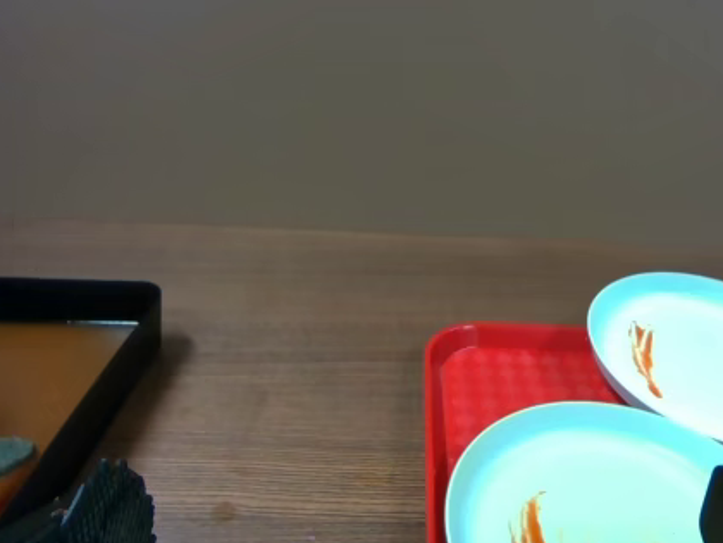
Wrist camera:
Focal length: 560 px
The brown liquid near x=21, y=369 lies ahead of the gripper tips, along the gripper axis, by 9.6 in.
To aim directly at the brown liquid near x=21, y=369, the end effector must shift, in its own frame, down.
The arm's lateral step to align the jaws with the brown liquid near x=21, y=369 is 10.7 in left.
